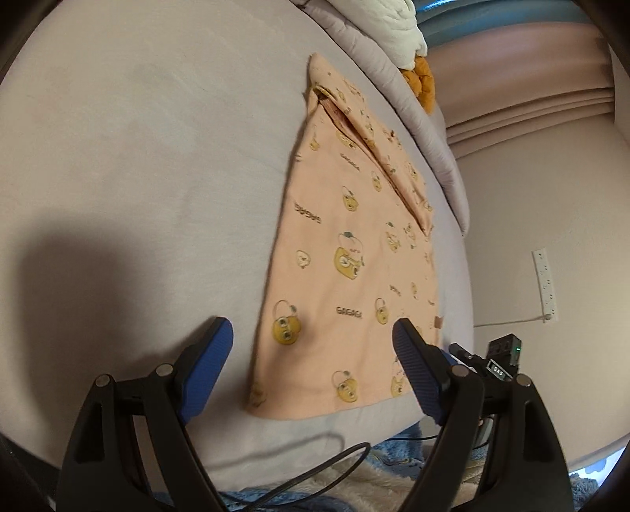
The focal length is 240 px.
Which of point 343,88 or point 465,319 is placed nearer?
point 343,88

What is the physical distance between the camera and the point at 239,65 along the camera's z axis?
0.14 meters

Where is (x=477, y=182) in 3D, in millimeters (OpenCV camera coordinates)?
(963, -462, 1157)

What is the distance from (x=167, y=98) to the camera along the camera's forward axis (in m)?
0.09

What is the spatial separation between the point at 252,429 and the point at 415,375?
0.08m

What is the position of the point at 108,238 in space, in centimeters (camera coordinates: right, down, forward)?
(-8.0, -0.9, 6.9)

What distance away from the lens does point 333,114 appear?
8.49 inches

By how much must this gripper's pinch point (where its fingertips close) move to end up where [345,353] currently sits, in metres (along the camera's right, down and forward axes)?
(0.021, 0.029, 0.026)

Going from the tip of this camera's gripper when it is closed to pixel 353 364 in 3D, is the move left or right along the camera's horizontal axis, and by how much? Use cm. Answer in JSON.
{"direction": "right", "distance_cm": 2.8}

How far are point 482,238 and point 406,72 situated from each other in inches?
36.18

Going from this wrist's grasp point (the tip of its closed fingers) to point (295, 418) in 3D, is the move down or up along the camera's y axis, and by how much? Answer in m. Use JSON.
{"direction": "down", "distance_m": 0.052}

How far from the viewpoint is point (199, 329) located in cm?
9.2

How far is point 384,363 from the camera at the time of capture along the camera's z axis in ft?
0.63

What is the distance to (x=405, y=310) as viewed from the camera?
0.801 feet

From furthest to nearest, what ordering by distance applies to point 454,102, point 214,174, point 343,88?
point 454,102 → point 343,88 → point 214,174

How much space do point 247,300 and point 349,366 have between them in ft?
0.29

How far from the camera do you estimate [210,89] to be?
0.12m

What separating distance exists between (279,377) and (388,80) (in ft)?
1.89

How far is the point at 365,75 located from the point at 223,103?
1.487ft

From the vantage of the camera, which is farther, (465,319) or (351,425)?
(465,319)

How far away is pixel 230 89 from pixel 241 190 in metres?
0.08

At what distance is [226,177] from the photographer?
11.8 centimetres

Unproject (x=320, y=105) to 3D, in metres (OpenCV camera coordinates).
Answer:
(0.005, -0.152, 0.206)

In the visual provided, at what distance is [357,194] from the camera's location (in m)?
0.22

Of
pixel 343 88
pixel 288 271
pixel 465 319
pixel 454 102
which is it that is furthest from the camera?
pixel 454 102

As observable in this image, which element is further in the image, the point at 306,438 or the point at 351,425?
the point at 351,425

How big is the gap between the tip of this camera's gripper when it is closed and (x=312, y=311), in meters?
0.01
